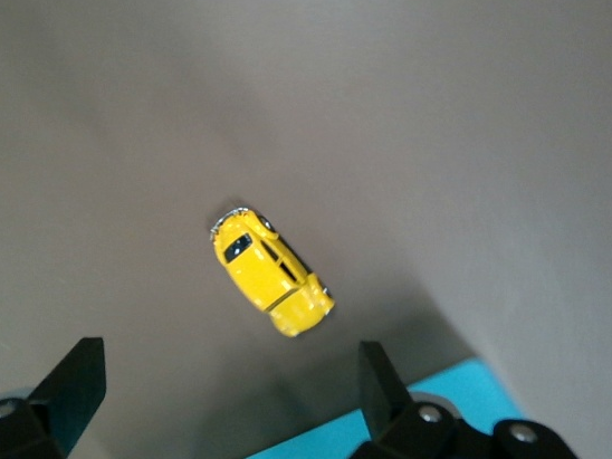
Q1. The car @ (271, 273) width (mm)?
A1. 49 millimeters

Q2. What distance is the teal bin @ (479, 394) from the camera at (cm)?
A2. 32.7 centimeters

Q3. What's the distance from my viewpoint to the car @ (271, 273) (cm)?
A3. 31.3 centimeters

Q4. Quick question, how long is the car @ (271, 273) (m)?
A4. 0.110 meters

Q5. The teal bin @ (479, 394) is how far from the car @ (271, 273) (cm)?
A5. 18.6 centimeters

